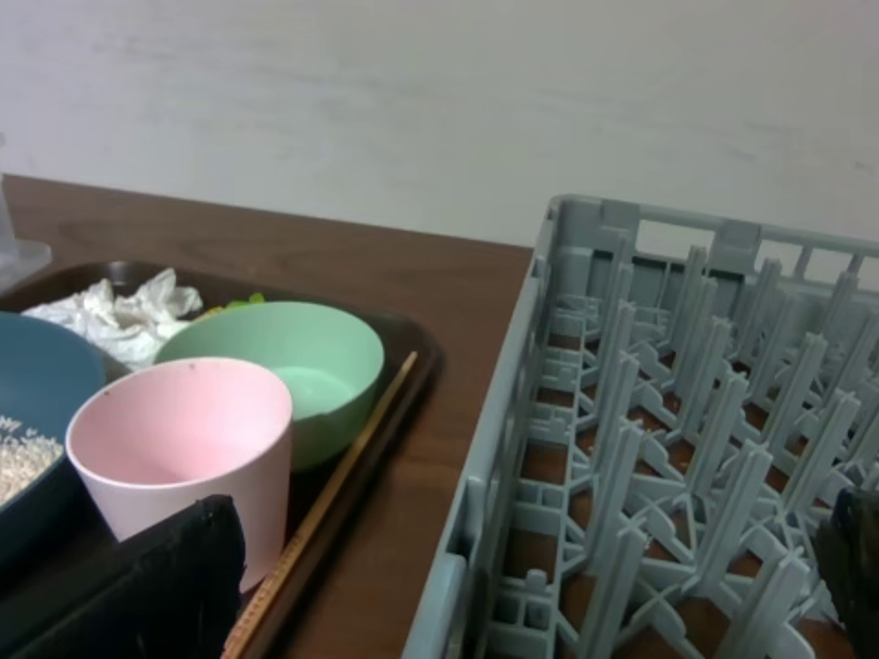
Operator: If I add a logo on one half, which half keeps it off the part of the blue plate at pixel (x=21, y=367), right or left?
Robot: Right
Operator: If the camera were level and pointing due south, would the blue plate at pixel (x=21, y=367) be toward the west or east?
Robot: East
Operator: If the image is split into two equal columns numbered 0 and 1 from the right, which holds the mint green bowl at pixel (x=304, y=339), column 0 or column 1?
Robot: Column 1
